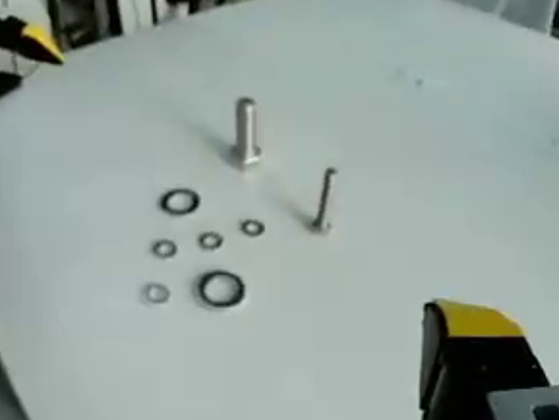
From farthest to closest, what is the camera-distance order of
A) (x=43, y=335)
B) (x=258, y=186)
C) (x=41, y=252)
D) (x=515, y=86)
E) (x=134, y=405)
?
(x=515, y=86), (x=258, y=186), (x=41, y=252), (x=43, y=335), (x=134, y=405)

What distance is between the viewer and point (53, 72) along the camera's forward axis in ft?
1.829

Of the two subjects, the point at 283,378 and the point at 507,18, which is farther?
the point at 507,18

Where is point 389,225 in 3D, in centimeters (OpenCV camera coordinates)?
(9.8, 1.6, 35.8)

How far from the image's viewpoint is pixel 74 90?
51.7cm

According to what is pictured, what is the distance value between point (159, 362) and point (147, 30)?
0.672 meters

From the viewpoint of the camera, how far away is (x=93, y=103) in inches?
19.29

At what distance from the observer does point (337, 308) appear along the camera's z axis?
0.294 meters

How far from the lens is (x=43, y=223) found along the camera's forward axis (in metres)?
0.326

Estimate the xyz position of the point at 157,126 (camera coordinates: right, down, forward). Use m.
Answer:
(-0.140, -0.096, 0.454)

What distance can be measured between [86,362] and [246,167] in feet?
0.789

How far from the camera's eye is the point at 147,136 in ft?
1.441

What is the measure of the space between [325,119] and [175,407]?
36.3 centimetres

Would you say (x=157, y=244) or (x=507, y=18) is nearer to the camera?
(x=157, y=244)

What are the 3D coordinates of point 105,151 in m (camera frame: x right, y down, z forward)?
(-0.187, -0.060, 0.413)

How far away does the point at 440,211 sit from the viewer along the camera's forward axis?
0.374m

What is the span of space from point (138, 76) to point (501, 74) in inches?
24.30

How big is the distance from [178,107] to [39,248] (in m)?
0.260

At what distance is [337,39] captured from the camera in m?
0.698

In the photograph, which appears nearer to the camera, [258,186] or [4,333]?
[4,333]

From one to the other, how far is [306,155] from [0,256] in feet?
1.023

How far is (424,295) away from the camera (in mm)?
305

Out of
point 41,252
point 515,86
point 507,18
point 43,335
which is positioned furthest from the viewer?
point 507,18
